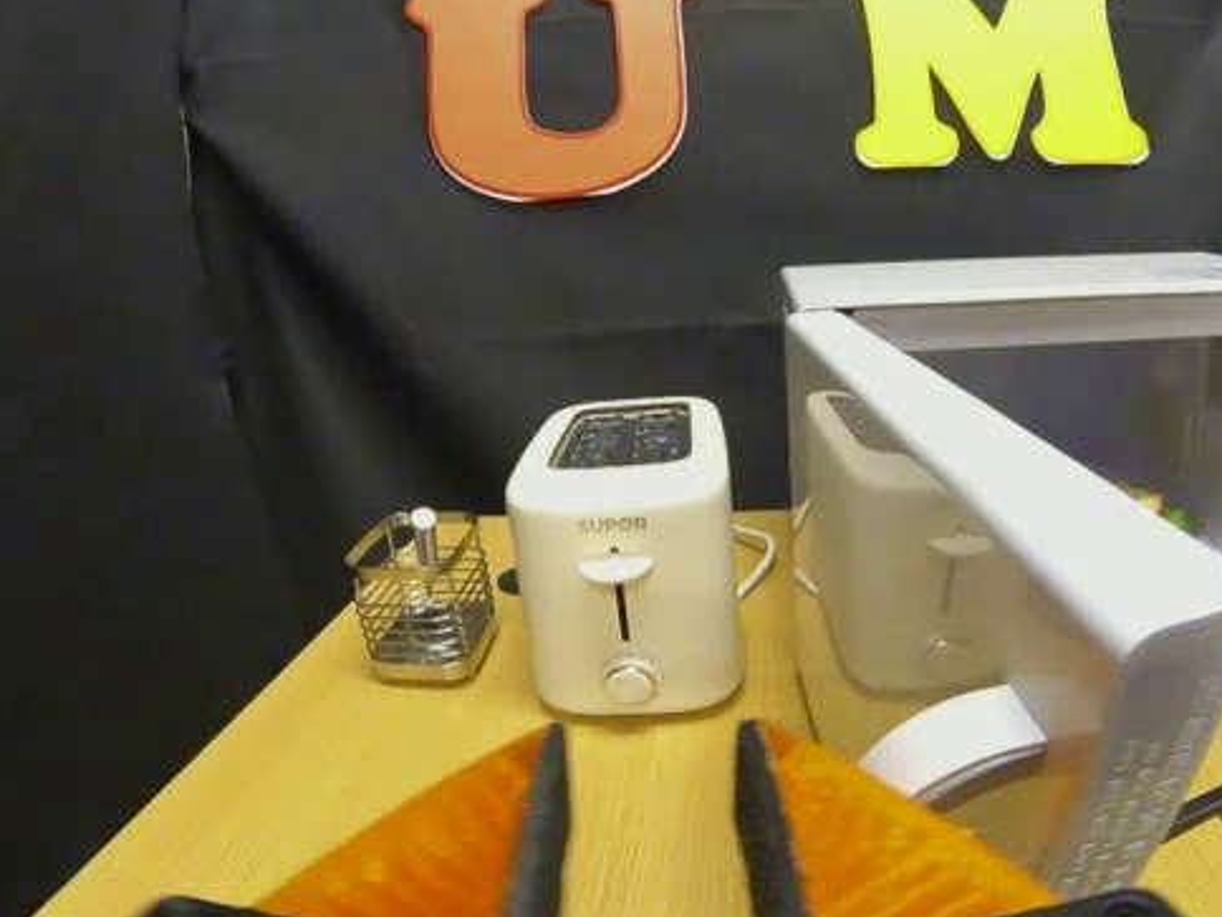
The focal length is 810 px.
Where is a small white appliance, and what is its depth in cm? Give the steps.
Location: (622, 473)
Edge pixels: (516, 570), (730, 547)
Size in the image = √((730 − 516)² + (570 − 547)²) = 215 px
Physical size ≈ 12.1 cm
Distance = focal length × physical size ÷ size in the image = 810 × 12.1 ÷ 215 = 45.6 cm
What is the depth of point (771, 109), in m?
0.816
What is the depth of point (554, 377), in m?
0.858
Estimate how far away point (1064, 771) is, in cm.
10.7
